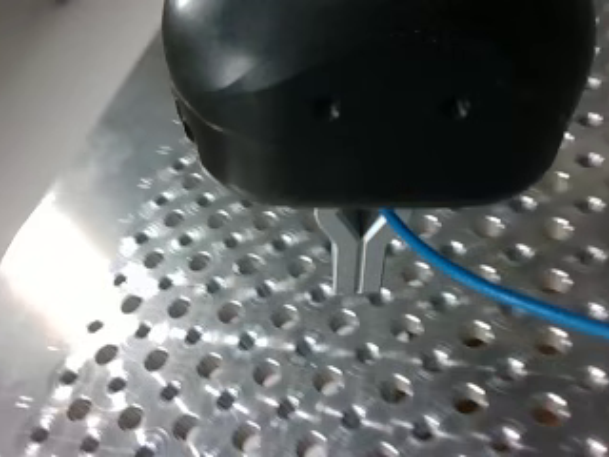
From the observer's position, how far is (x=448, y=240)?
190 mm

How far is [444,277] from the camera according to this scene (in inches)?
7.12

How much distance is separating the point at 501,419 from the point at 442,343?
26mm

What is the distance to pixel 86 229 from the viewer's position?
242mm

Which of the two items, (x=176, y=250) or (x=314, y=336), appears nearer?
(x=314, y=336)

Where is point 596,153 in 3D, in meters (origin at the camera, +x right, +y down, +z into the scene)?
(0.098, -0.025, 0.195)

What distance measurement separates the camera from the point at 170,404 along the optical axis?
180 millimetres

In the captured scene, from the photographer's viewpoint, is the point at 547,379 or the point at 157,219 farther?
the point at 157,219

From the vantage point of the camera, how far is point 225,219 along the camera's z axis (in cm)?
22.5

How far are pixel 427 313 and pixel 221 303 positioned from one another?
0.230 ft

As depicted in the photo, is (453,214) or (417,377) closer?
(417,377)

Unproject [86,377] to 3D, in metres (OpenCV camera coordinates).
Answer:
(-0.073, 0.050, 0.194)

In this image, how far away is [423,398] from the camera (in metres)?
0.159

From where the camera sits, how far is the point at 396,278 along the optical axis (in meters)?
0.185

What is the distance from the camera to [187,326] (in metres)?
0.197

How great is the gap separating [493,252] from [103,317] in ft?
0.450

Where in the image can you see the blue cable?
[520, 303]

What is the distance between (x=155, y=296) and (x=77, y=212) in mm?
68
